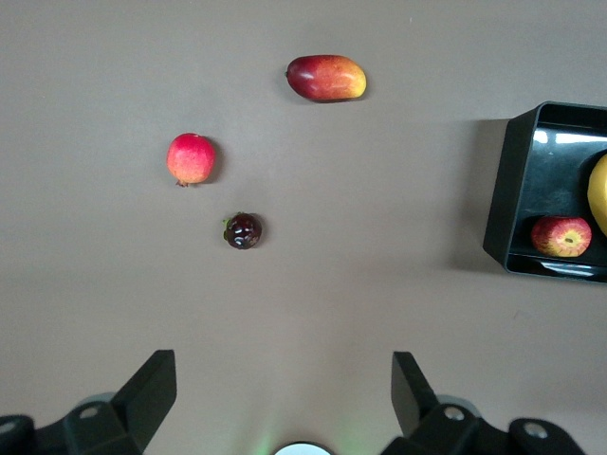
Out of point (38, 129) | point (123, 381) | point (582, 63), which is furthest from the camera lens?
point (123, 381)

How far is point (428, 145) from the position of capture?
0.602 meters

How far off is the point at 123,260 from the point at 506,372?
0.731 metres

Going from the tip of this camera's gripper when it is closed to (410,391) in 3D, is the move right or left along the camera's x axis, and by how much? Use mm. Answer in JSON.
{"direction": "right", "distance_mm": 45}

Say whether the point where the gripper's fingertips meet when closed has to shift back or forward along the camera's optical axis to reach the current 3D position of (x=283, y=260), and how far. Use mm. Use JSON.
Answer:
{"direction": "forward", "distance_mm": 488}

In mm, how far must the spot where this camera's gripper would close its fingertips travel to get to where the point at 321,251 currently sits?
483

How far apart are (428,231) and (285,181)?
0.846ft

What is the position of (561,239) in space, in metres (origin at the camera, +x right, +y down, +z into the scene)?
(0.387, 0.012, 0.554)

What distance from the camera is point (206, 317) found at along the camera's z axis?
2.237 ft

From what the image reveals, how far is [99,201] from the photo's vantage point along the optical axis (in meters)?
0.652

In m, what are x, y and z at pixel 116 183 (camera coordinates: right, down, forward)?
(-0.335, -0.085, 0.644)

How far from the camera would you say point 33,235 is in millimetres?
671

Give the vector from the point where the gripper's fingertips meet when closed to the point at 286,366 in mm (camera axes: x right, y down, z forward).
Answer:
(-27, 192, 527)

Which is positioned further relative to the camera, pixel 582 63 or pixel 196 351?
pixel 196 351

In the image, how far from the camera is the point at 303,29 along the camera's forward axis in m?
0.578

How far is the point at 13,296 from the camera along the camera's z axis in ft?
2.285

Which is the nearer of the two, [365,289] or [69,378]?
[365,289]

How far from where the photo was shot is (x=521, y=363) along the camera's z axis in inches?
26.07

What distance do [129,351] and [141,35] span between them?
22.33 inches

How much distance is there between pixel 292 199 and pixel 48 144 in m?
0.438

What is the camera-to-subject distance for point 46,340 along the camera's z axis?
0.711 metres

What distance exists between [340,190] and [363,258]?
12.6 cm

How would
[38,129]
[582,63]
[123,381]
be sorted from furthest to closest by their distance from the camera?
[123,381] > [38,129] > [582,63]

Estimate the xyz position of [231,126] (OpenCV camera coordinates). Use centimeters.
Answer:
(-12.5, -17.6, 61.3)

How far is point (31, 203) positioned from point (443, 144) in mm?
730

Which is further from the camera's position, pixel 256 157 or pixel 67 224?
pixel 67 224

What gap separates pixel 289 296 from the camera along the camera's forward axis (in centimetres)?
66.4
